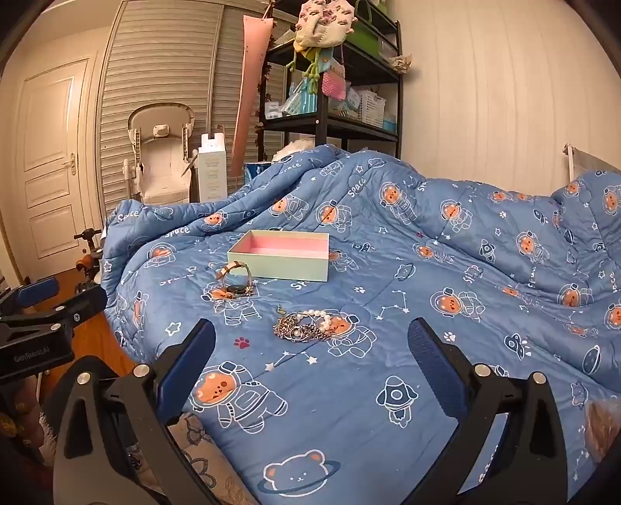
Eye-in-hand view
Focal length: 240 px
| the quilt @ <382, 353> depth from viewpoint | 28.9 centimetres |
